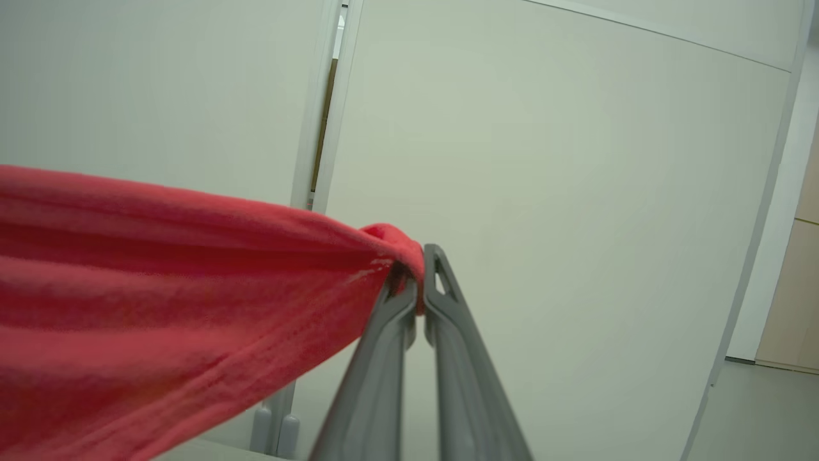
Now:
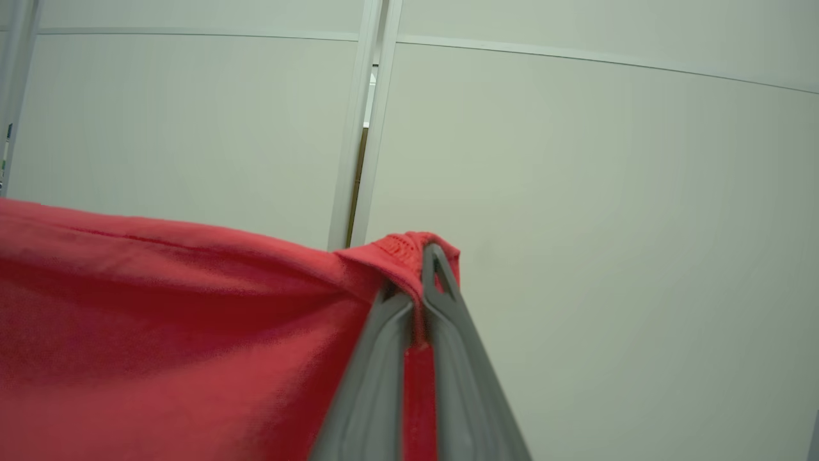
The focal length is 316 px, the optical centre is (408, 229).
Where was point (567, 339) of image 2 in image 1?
[518, 269]
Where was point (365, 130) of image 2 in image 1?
[334, 62]
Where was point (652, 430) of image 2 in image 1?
[584, 348]
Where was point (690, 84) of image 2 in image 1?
[645, 38]
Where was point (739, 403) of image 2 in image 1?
[659, 327]
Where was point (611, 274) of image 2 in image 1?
[560, 213]
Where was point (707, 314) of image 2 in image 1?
[639, 250]
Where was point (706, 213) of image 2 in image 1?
[647, 160]
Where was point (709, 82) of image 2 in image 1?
[663, 38]
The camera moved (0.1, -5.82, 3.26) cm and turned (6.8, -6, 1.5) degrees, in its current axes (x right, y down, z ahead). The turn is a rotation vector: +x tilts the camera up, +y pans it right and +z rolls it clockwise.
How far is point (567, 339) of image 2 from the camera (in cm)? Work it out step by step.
Match in image 1: (518, 269)
Lens distortion: small
Without the rotation = (518, 269) rotated by (-6.8, 6, -1.5) degrees = (561, 307)
Shift in y = 307 - 339 = -32 px
Pixels from centre = 307 - 229 = 78 px
Depth = (focal length * move down - pixels from centre * move ahead) / shift = (316 * (-5.82) - 78 * 3.26) / (-32) = (-1839.12 - 254.28) / (-32) = -2093.4 / (-32) = 65.4 cm
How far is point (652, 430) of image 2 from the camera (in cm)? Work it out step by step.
Match in image 1: (584, 348)
Lens distortion: too large to triangulate
Depth ~ 62.3 cm
